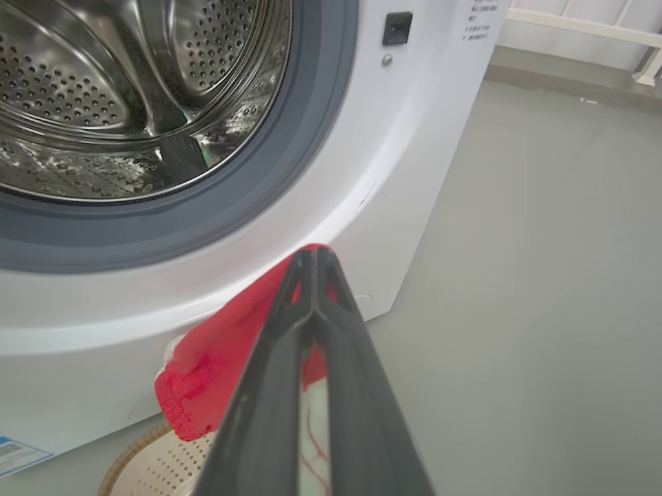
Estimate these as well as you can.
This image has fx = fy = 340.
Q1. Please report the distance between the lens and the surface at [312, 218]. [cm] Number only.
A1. 35.3

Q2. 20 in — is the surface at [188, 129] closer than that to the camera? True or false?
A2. false

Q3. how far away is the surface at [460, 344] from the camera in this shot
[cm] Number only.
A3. 61.9

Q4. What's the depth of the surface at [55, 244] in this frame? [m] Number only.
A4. 0.249

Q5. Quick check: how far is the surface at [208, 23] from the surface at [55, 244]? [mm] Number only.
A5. 453

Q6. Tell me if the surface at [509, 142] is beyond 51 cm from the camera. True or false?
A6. true

